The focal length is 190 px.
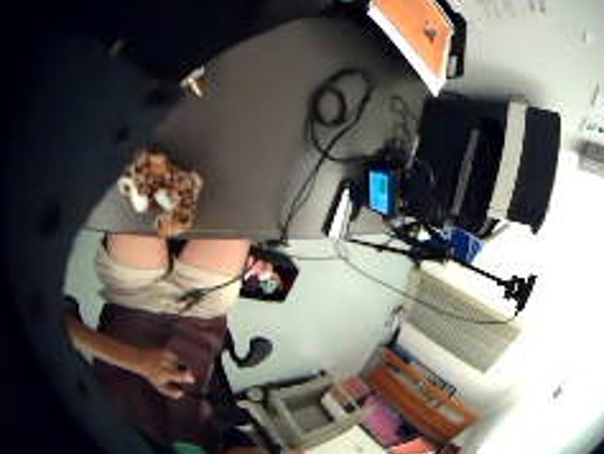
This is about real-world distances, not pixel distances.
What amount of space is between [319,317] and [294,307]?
1.278ft

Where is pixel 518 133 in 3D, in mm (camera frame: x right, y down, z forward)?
(805, -320, 363)

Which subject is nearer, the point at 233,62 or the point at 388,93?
the point at 233,62

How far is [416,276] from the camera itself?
2.561m

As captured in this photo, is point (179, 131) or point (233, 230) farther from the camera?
point (233, 230)

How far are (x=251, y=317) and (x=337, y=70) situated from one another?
1.770 metres

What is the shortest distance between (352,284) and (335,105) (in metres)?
1.924

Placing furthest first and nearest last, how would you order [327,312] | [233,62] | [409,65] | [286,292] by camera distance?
1. [327,312]
2. [286,292]
3. [409,65]
4. [233,62]

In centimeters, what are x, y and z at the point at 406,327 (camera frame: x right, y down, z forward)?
(174.0, 190.0, 296.9)

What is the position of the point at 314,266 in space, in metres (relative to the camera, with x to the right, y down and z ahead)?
(0.102, 0.341, 1.669)

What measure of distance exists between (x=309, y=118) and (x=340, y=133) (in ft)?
0.231

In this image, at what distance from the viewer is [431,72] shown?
0.295 m

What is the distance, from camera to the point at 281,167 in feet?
1.212

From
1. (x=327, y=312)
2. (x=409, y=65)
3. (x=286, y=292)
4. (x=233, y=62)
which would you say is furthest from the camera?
(x=327, y=312)

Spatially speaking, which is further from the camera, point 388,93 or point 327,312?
point 327,312

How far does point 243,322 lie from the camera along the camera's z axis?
1.595 meters

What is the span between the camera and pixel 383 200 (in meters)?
0.434

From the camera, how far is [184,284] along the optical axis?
45.6cm

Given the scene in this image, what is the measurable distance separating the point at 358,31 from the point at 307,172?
0.358 metres

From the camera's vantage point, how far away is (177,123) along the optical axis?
0.259 metres

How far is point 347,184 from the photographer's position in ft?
1.462

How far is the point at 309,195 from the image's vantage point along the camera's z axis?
42.4 centimetres

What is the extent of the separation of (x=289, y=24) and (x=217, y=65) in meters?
0.158
